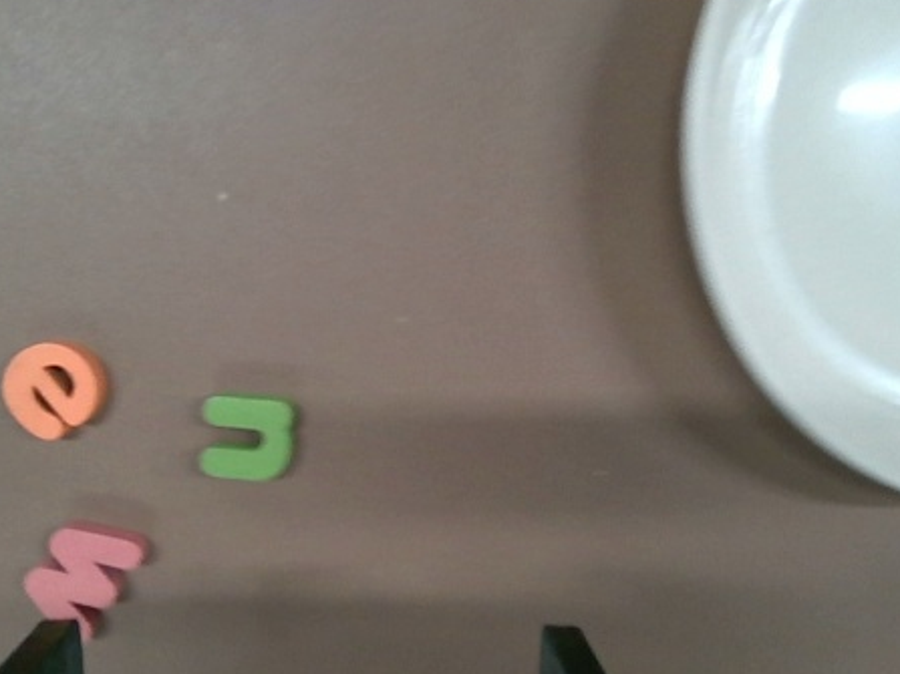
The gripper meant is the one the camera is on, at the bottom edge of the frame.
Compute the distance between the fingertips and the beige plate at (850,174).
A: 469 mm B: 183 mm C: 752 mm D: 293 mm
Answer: B: 183 mm
